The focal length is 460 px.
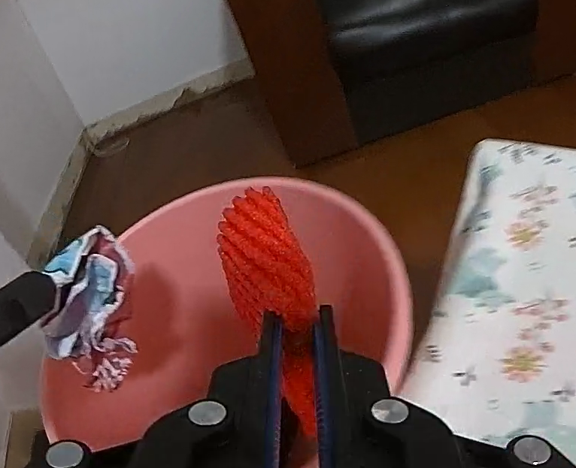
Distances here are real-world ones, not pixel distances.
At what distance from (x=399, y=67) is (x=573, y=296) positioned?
0.90 metres

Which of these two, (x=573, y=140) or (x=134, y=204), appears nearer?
(x=573, y=140)

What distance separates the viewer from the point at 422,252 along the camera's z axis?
2.945 feet

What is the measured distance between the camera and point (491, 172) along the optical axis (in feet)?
0.94

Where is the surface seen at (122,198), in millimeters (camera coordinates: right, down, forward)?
(-532, -109, 1425)

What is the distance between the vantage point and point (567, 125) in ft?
3.29

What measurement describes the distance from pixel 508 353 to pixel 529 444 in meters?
0.16

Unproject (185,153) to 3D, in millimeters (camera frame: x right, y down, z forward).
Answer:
(-342, -265, 1499)

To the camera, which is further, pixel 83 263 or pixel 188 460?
pixel 83 263

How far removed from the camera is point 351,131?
3.736 ft

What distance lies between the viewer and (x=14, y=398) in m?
0.81

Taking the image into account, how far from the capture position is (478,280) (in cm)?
23.8

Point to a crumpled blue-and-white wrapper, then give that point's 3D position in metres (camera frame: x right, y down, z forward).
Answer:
[89, 291], at (-0.092, 0.027, 0.200)

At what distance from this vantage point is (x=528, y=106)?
109.8cm

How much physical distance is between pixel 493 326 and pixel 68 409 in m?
0.25

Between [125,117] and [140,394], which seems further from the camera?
[125,117]

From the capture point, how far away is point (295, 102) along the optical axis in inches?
41.96

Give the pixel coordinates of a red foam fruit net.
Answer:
[265,261]

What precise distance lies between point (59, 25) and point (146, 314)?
1.64 m
